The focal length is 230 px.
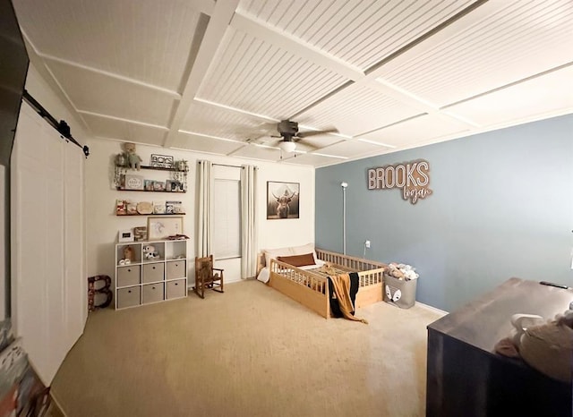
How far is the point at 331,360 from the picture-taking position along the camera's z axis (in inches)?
91.0

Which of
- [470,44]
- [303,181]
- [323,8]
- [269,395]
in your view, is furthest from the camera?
[303,181]

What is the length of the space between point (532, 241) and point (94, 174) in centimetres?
583

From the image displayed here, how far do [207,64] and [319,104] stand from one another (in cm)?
111

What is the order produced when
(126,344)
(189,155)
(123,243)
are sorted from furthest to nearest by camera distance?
(189,155), (123,243), (126,344)

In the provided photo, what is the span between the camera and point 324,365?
223cm

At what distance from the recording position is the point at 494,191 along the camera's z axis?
288 cm

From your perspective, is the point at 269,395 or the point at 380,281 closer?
the point at 269,395

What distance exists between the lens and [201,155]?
435cm

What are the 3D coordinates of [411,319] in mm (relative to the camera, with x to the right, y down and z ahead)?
(1718, 1521, 3182)

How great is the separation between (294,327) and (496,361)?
220 cm

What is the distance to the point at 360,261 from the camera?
4.46 m

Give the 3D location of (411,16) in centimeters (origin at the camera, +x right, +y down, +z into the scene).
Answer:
(68, -105, 126)

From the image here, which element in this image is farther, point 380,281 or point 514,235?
point 380,281

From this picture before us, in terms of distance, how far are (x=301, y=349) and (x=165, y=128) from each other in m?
3.16

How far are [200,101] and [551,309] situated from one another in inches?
130

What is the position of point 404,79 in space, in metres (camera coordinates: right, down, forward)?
(0.95, -1.05, 1.87)

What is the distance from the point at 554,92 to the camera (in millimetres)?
2045

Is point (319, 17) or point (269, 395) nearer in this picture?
point (319, 17)

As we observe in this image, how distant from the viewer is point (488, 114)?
8.34 ft

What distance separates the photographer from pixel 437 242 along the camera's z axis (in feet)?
11.3

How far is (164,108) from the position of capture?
245cm

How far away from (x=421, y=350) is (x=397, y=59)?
278cm
